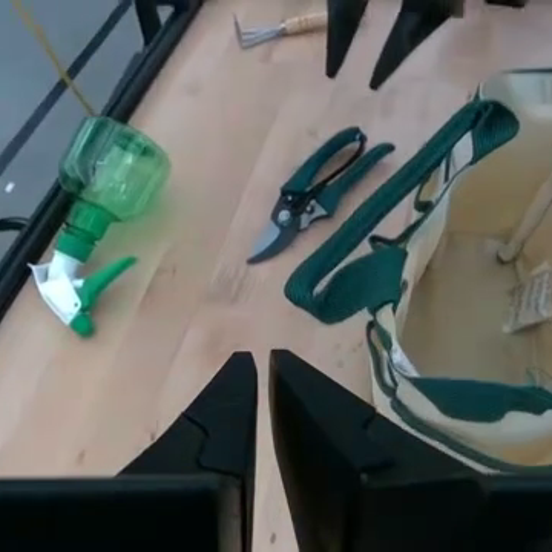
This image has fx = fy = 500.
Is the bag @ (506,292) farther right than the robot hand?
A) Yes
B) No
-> A) Yes
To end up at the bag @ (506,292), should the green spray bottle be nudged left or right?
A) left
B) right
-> B) right
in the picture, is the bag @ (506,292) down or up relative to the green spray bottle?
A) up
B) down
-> B) down
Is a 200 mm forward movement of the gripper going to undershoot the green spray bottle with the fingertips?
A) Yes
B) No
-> A) Yes
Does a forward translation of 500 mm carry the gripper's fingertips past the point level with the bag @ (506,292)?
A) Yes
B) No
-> A) Yes
